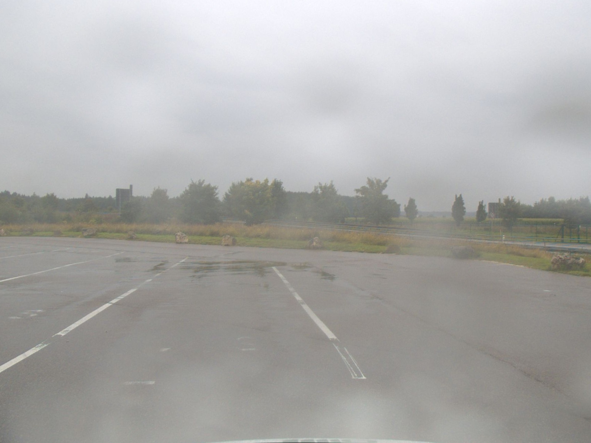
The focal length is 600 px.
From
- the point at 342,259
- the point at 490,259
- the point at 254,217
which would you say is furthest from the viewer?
the point at 254,217

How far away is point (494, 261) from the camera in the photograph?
21.9 meters

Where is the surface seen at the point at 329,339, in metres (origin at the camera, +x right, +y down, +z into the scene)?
(0.44, 1.46, 7.71)

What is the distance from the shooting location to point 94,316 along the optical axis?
962 cm

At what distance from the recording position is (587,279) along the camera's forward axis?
15060 millimetres

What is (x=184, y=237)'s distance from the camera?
127 feet

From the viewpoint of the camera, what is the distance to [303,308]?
10.7m

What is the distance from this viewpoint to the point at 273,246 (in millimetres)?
33864

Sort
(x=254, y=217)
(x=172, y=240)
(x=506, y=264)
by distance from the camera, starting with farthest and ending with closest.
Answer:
(x=254, y=217)
(x=172, y=240)
(x=506, y=264)

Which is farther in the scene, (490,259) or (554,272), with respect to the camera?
(490,259)

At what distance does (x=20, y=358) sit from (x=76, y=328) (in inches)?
77.6

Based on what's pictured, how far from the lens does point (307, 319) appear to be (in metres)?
9.39

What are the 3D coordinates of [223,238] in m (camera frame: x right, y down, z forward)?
(-4.66, 1.07, 38.52)

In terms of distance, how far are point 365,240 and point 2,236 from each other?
37.8 metres

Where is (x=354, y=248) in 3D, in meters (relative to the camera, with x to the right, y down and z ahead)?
(3.04, 1.31, 30.74)

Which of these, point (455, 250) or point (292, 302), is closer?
point (292, 302)

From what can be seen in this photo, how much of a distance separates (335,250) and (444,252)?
6307mm

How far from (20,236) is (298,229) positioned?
26.9 m

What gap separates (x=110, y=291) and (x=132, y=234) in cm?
3039

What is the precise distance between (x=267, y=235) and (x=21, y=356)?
31.4 meters

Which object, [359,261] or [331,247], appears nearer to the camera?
[359,261]

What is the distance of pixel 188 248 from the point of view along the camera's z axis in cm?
3319

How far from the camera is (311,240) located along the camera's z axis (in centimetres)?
3223
